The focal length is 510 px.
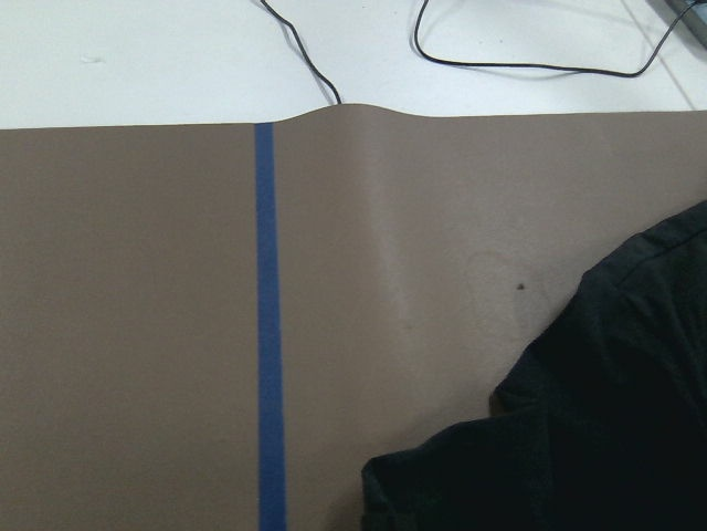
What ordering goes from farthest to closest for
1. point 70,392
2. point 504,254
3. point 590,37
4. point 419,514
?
1. point 590,37
2. point 504,254
3. point 70,392
4. point 419,514

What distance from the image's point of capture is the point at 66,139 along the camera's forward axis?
0.907 ft

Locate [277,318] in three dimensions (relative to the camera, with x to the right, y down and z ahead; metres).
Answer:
(-0.034, 0.022, 0.231)

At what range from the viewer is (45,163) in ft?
0.877

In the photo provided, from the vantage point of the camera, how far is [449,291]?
24.5 cm

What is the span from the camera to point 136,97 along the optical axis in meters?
0.442

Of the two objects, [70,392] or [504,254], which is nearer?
[70,392]

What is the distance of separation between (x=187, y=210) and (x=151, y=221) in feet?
0.058

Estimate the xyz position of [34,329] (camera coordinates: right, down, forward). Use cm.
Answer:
(-13.7, 2.6, 22.0)

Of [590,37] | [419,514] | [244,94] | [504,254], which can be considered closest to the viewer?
[419,514]

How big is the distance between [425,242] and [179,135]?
0.148 m

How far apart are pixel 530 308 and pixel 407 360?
0.219 feet

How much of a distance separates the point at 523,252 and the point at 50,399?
223 millimetres

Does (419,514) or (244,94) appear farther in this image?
(244,94)

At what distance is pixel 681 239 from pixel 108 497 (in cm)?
28.6

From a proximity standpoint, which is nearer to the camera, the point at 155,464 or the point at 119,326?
the point at 155,464

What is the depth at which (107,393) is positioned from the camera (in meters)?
0.208

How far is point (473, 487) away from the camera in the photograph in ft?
0.627

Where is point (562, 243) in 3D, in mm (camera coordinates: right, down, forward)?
(107, -13, 265)

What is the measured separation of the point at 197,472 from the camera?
0.195 meters

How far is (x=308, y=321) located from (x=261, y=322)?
2.1cm

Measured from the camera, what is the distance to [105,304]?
228 mm

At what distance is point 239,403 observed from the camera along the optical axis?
0.210 m
